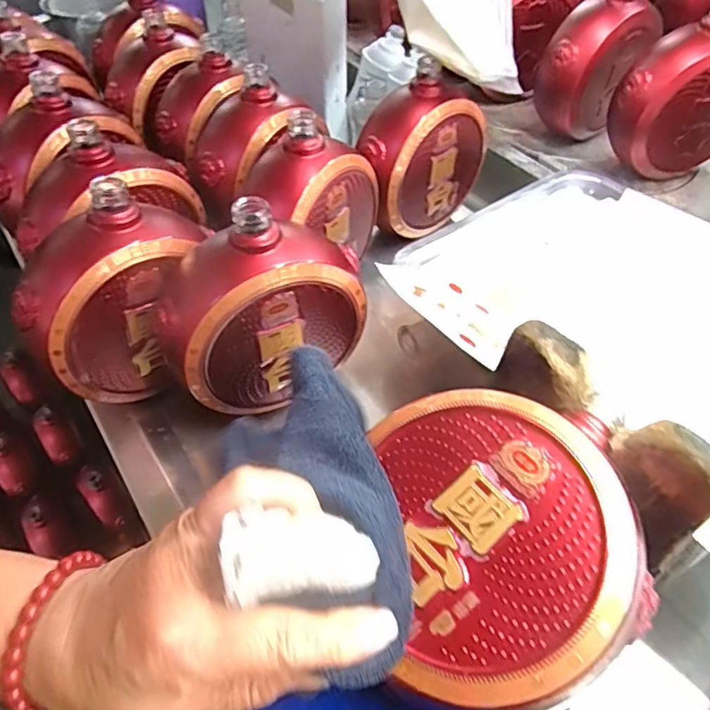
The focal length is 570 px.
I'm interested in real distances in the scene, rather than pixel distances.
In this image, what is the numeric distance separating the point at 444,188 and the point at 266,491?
40.7 cm

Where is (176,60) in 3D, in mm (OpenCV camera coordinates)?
(-178, -293, 563)

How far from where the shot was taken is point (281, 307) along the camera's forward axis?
0.350 meters

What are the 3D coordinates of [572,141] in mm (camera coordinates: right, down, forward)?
(255, -250, 662)

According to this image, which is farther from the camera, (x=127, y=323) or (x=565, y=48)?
(x=565, y=48)

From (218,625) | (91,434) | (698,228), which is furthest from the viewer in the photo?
(91,434)

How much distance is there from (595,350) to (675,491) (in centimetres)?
23.5

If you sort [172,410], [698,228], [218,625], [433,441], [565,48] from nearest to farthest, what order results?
[218,625], [433,441], [172,410], [698,228], [565,48]

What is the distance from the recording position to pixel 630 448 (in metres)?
0.267

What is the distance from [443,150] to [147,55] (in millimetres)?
307

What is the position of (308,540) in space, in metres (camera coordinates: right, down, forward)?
(-0.017, 0.069, 0.210)

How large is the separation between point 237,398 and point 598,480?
9.48 inches

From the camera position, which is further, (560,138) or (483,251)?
(560,138)

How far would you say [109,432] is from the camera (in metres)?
0.416

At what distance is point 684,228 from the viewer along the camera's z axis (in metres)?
0.500

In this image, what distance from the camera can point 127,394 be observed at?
0.410 metres

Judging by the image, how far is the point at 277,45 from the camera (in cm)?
60.8

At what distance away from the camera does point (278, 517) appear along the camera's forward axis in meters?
0.212

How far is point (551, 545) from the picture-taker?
0.230 meters

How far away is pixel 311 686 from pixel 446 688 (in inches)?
2.06

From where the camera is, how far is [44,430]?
95.8 cm

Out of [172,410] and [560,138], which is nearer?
[172,410]

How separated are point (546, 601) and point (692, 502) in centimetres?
8.4
